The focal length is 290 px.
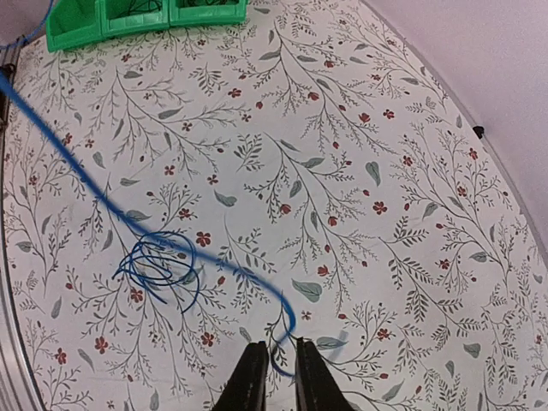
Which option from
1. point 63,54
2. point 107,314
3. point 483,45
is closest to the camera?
point 107,314

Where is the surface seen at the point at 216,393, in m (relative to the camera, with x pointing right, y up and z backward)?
(-0.059, -0.190, -0.246)

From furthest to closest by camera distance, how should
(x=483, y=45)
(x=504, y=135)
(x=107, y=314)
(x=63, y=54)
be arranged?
(x=63, y=54)
(x=504, y=135)
(x=483, y=45)
(x=107, y=314)

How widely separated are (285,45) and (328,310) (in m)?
0.378

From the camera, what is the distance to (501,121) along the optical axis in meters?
0.351

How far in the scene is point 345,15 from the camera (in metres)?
0.451

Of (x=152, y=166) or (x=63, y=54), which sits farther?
(x=63, y=54)

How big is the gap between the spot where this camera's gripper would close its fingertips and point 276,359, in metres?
0.197

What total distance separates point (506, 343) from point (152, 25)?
0.691 m

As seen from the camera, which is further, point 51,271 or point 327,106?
point 327,106

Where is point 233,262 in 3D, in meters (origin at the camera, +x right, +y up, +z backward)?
(-0.043, -0.060, -0.294)

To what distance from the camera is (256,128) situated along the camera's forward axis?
351mm

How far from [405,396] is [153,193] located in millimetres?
365

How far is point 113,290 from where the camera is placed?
27.4 centimetres

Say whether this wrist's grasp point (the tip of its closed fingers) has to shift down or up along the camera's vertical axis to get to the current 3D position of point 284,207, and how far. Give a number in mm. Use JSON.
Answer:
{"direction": "up", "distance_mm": 48}

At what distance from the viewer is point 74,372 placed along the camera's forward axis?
0.237 m

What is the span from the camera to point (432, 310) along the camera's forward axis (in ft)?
0.931

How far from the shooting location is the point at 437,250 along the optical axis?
308mm

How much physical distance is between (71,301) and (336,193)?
0.333 metres

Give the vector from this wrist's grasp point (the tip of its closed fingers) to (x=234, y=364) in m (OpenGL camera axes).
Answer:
(-0.042, -0.107, -0.165)

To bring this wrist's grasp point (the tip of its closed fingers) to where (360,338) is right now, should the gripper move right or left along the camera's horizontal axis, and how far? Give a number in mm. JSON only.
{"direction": "right", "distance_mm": 87}

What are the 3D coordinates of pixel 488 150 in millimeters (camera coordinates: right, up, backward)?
(336, 84, -370)

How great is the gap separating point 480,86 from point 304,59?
0.289 meters

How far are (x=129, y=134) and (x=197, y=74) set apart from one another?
130 millimetres

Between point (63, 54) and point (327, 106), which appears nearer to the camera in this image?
point (327, 106)

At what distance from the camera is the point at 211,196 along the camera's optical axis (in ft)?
1.042

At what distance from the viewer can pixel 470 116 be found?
1.310 ft
